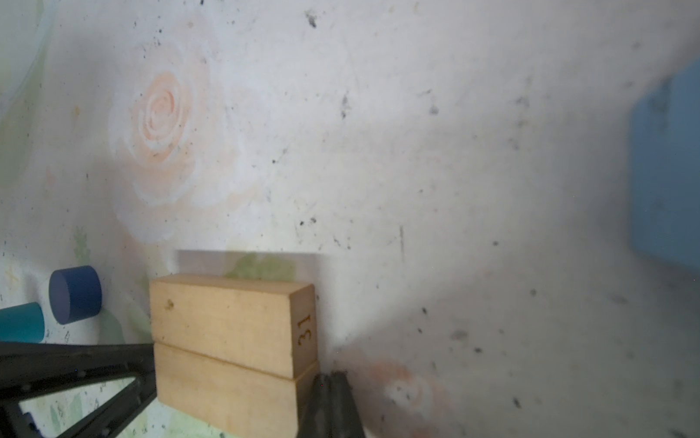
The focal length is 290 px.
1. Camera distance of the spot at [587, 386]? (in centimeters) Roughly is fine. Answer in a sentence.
The spot at [587, 386] appears at a camera distance of 7 cm.
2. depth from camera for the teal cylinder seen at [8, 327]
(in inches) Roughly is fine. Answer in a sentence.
Measured from the camera, the teal cylinder seen at [8, 327] is 7 in away.
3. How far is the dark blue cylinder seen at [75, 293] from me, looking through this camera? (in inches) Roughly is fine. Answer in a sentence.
The z-distance from the camera to the dark blue cylinder seen at [75, 293] is 6 in.
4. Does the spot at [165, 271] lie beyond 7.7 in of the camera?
No
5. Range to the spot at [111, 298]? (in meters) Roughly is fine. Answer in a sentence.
Along the camera's viewing axis, the spot at [111, 298] is 0.16 m out.
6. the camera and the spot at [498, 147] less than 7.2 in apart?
Yes
